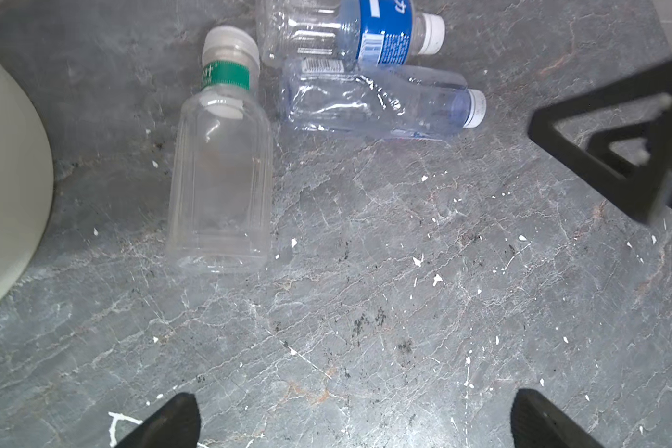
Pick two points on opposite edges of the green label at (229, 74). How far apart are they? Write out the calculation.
Physical size ≈ 3.1 cm
Opposite edges: (202, 73), (248, 75)
Size in pixels = √((248 − 202)² + (75 − 73)²) = 46 px
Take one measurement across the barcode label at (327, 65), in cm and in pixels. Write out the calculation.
Physical size ≈ 3.1 cm
Opposite edges: (301, 65), (343, 65)
Size in pixels = 343 − 301 = 42 px
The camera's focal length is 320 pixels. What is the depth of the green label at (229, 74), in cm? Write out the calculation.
Depth = focal length × physical size ÷ size in pixels = 320 × 3.1 ÷ 46 = 21.6 cm
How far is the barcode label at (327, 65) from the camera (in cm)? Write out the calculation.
Depth = focal length × physical size ÷ size in pixels = 320 × 3.1 ÷ 42 = 23.6 cm
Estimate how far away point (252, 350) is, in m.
0.236
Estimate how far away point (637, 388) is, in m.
0.349
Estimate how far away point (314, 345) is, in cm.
25.1
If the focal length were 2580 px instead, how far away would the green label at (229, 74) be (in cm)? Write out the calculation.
Depth = focal length × physical size ÷ size in pixels = 2580 × 3.1 ÷ 46 = 173.9 cm
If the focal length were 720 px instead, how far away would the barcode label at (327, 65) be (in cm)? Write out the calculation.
Depth = focal length × physical size ÷ size in pixels = 720 × 3.1 ÷ 42 = 53.1 cm
